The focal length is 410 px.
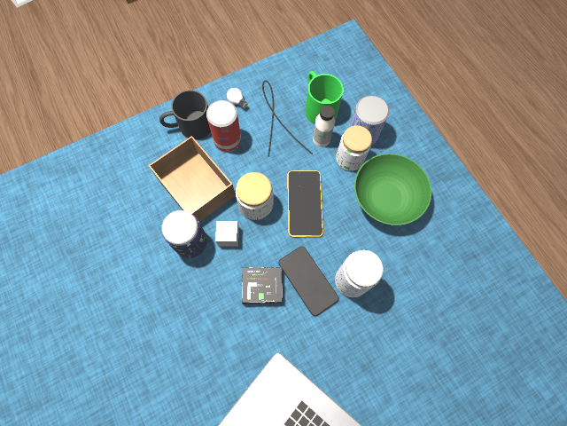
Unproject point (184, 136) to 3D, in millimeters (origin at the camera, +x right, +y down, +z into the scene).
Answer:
(-239, -185, 1003)

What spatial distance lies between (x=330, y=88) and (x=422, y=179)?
0.307 meters

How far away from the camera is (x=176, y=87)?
189.4cm

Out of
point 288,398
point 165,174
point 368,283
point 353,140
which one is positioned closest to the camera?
point 368,283

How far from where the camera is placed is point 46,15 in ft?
6.601

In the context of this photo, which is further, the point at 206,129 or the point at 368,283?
the point at 206,129

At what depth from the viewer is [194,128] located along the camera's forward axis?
0.951 metres

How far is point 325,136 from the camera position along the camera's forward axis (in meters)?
0.951

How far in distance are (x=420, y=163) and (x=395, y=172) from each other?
7.7 centimetres

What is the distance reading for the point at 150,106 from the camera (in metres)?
1.860

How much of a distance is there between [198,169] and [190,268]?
23.2 cm

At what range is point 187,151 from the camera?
960mm

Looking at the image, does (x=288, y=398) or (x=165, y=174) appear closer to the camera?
(x=288, y=398)

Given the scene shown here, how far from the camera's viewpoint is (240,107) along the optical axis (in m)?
1.031

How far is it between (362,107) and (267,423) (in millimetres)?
676

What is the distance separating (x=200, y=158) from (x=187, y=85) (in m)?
1.052

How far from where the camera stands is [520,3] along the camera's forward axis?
2092 millimetres

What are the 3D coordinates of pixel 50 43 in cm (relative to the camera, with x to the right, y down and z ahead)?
(-109.9, -79.8, 195.9)

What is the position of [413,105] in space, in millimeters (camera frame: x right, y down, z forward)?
(327, -271, 1043)

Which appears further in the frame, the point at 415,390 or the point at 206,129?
the point at 206,129

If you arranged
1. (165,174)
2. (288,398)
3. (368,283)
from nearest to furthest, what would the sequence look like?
(368,283)
(288,398)
(165,174)

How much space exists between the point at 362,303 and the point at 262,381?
0.260m

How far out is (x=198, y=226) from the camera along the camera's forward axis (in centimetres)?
82.7
